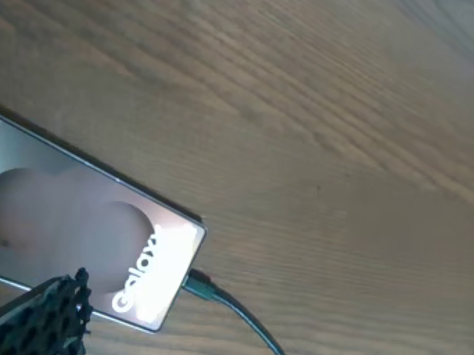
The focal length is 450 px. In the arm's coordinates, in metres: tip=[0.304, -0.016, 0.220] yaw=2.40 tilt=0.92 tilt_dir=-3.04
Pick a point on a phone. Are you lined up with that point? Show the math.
Phone: at (11, 207)
Going straight down, the gripper lands at: (50, 252)
Offset right in the image ≈ -0.023 m
Offset up in the image ≈ 0.025 m
Image right, in the arm's axes = (cos(yaw), sin(yaw)) = (cos(2.40), sin(2.40)) = (-0.737, 0.675)
Image up, in the arm's axes = (-sin(yaw), cos(yaw)) = (-0.675, -0.737)
Move = offset right × image right + offset up × image up = -0.023 × (-0.737, 0.675) + 0.025 × (-0.675, -0.737) = (0.000, -0.034) m
New position = tip + move = (0.304, -0.016) + (0.000, -0.034) = (0.304, -0.050) m
Length of the move = √(0.000² + (-0.034)²) = 0.034 m
Lined up (within 0.02 m)? 0.034 ≥ 0.02, so no
